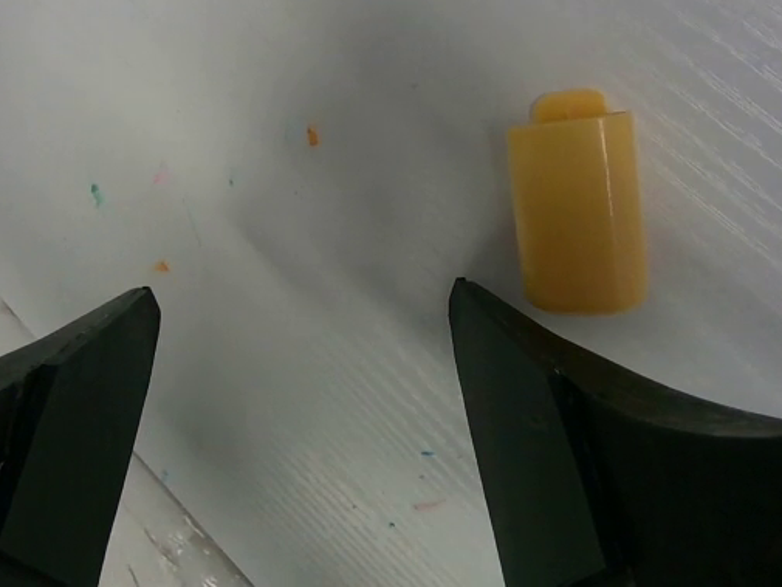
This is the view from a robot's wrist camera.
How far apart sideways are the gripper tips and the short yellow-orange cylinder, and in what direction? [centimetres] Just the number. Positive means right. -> +5.3
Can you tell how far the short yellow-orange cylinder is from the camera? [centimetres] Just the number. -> 11.7
